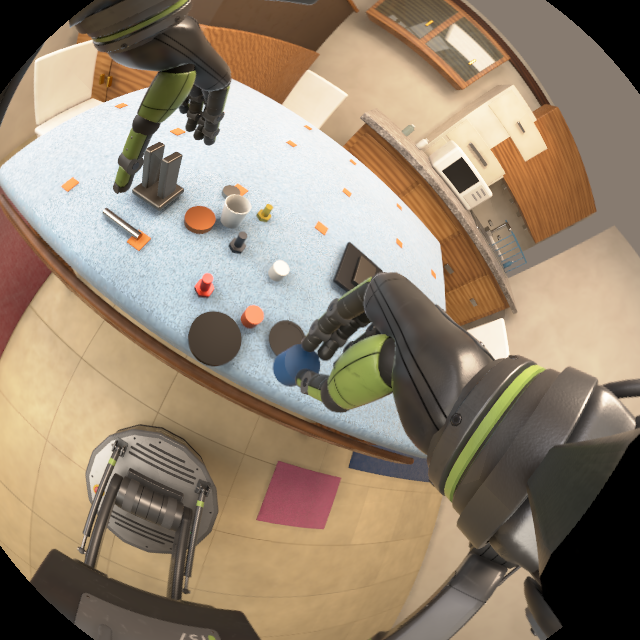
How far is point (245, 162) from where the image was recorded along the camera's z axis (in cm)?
53.7

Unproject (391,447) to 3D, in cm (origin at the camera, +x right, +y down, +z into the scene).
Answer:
(18.9, 33.8, 54.3)

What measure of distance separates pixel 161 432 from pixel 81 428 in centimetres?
46.5

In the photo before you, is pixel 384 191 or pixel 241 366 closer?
pixel 241 366

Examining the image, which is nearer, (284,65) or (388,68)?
(284,65)

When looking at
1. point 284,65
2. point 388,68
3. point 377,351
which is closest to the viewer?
point 377,351

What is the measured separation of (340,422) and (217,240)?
45.0cm

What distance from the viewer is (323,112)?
1339 millimetres

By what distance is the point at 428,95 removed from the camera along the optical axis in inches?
59.05

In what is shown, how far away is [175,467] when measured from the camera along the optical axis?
59.9 centimetres

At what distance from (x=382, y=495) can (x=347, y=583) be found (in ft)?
2.523

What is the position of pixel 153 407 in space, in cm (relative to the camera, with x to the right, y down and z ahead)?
(-73.2, 38.4, 80.7)

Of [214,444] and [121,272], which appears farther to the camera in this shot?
[214,444]

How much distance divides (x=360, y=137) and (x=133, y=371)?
1951mm

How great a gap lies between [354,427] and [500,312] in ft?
9.279

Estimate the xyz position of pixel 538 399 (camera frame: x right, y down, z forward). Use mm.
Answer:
(56, 21, 40)

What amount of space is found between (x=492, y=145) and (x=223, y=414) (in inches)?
119.59

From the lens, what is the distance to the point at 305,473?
1.087 m

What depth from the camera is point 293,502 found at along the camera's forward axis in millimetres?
985

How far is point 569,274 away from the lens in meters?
1.559

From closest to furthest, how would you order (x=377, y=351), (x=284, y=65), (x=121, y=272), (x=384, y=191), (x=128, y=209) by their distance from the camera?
(x=377, y=351), (x=121, y=272), (x=128, y=209), (x=384, y=191), (x=284, y=65)

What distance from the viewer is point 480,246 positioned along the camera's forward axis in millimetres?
1588

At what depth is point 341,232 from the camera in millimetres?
660
